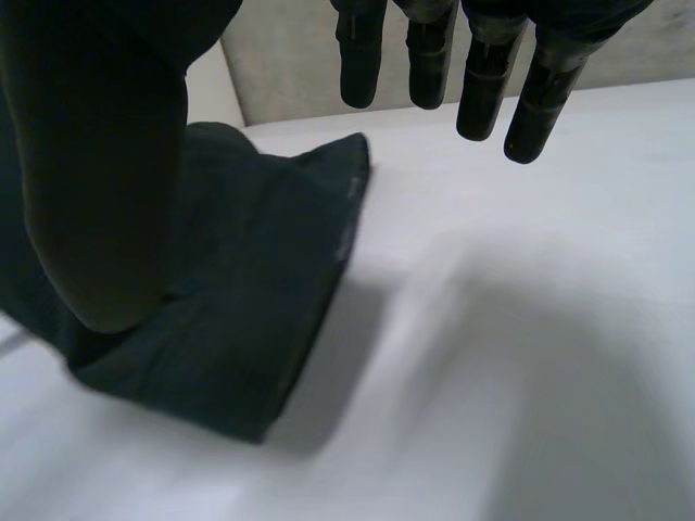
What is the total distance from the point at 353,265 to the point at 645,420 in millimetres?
171

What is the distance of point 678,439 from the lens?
13.3cm

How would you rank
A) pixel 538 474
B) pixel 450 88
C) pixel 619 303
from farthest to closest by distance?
pixel 450 88 > pixel 619 303 > pixel 538 474

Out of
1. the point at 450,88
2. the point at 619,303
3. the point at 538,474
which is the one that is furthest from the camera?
the point at 450,88

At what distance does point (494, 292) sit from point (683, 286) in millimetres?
82

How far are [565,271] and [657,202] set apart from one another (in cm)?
10.2

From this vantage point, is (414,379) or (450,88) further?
(450,88)

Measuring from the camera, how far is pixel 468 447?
146 millimetres

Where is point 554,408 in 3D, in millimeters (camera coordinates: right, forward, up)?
(75, 152, -54)

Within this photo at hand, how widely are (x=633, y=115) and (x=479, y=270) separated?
1.123 feet

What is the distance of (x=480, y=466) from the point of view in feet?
0.457

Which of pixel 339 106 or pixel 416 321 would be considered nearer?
pixel 416 321

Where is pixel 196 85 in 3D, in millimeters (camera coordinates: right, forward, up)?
(-304, 876, 354)

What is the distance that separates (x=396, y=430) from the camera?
0.520 feet

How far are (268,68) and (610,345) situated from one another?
34.55 inches

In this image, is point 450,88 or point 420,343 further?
point 450,88

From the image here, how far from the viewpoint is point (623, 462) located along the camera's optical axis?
0.430 ft

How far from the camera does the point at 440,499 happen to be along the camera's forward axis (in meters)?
0.133

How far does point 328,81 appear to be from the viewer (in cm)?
83.2

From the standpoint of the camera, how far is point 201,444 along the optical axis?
17.4 cm

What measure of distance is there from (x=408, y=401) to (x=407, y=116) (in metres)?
0.586

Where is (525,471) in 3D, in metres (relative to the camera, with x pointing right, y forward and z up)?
(0.058, 0.135, -0.068)

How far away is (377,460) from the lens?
150 mm
